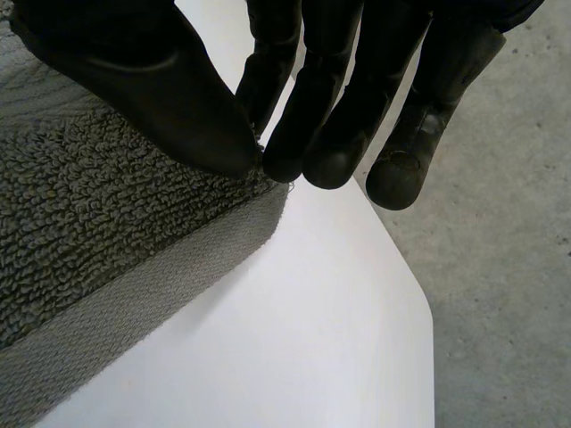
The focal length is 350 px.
At what distance from the camera does the grey floor seen at (508, 250) appear?
a: 84.2 centimetres
b: 136.3 centimetres
c: 52.0 centimetres
d: 32.1 centimetres
c

Guess how far the spot at pixel (460, 377) is from the lens.
a: 96.3 centimetres
b: 61.6 centimetres
b

Distance of the spot at pixel (402, 260) from the lens?
a: 36.8 centimetres
b: 88.8 centimetres
c: 57.2 centimetres
c

Determine whether the spot at pixel (164, 359) or the spot at pixel (373, 383) is closer to the camera.
a: the spot at pixel (164, 359)
b: the spot at pixel (373, 383)
a

More than 67 centimetres between the camera and the spot at pixel (528, 104)?
a: No
b: Yes
a

The spot at pixel (276, 366) and the spot at pixel (568, 185): which of them is farther from the lens?
a: the spot at pixel (276, 366)
b: the spot at pixel (568, 185)
b

